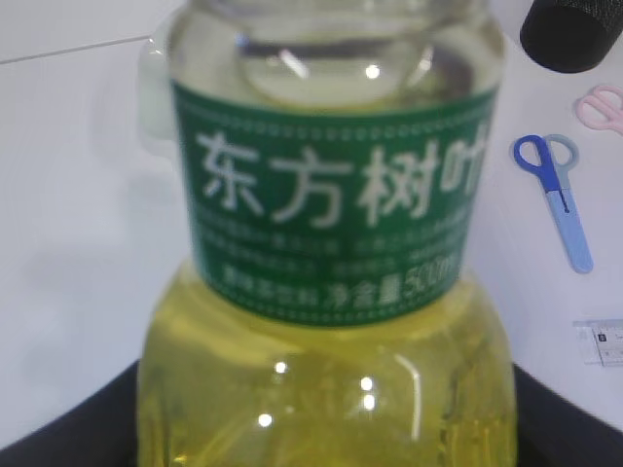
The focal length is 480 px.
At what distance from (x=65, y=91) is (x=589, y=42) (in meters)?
0.475

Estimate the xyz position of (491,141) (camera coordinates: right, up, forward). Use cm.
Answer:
(15.5, 6.6, 41.8)

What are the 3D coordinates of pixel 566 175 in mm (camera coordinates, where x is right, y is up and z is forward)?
(209, 35, 397)

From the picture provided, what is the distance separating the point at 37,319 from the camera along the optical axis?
1.186 ft

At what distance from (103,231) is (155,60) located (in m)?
0.149

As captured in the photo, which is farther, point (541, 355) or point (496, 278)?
point (496, 278)

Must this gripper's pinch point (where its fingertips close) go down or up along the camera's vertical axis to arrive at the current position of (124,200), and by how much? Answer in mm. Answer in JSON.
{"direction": "up", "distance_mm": 46}

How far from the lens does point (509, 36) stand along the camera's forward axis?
46.9 cm

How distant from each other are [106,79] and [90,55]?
37 millimetres

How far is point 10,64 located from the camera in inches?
18.74

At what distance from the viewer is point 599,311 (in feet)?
1.143

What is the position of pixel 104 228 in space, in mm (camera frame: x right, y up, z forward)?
(-169, -9, 393)

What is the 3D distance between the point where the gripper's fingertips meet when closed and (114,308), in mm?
288

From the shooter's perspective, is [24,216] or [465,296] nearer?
[465,296]

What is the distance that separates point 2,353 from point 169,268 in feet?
0.429

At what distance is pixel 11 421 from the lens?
33.0cm

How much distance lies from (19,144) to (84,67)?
9.7cm

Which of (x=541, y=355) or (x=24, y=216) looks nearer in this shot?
(x=541, y=355)

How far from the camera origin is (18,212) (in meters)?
0.403

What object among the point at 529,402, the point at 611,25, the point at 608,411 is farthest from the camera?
the point at 611,25

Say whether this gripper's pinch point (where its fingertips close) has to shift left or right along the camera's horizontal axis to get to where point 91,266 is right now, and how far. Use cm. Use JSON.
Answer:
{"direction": "left", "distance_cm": 17.6}

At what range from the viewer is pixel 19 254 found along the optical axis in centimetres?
38.6

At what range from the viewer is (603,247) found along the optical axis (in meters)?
0.370

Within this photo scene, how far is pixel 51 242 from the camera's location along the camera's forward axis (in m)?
0.389

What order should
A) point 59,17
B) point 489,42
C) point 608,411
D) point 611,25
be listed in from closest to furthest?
1. point 608,411
2. point 611,25
3. point 489,42
4. point 59,17

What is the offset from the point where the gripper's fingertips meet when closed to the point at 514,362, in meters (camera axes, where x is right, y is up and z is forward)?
(0.138, -0.069, 0.215)

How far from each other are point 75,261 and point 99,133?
12.3 cm
